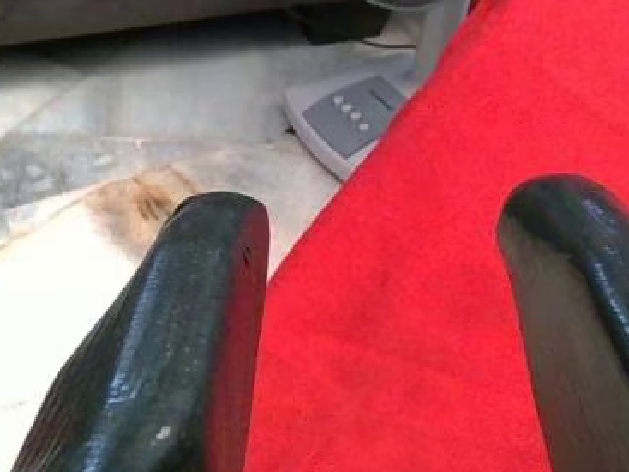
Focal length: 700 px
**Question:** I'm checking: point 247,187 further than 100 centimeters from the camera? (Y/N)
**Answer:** N

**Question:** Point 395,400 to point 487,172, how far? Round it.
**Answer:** 11 centimeters

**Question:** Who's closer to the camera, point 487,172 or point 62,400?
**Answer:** point 62,400

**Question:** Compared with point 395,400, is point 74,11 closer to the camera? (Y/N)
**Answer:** N

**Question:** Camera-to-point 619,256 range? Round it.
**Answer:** 7 centimeters

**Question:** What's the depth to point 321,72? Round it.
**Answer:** 95 centimeters

